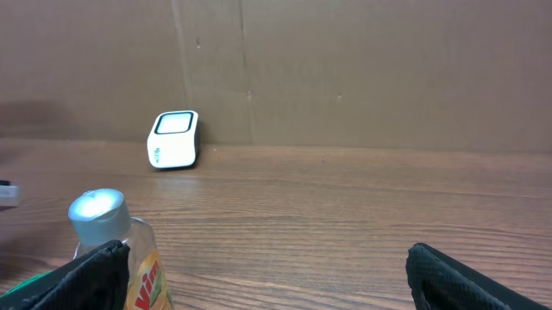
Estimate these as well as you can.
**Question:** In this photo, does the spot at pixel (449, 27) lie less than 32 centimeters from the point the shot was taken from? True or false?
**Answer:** False.

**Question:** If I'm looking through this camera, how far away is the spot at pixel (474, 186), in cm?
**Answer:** The camera is 46.1 centimeters from the spot at pixel (474, 186).

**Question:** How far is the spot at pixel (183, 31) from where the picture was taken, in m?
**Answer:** Maybe 0.580 meters.

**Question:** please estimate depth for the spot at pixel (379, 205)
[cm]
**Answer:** I'd say 42.5 centimeters.

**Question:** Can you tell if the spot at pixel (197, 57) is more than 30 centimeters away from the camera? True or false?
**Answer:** True.

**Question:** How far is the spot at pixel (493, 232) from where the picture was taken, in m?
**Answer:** Maybe 0.361 meters.

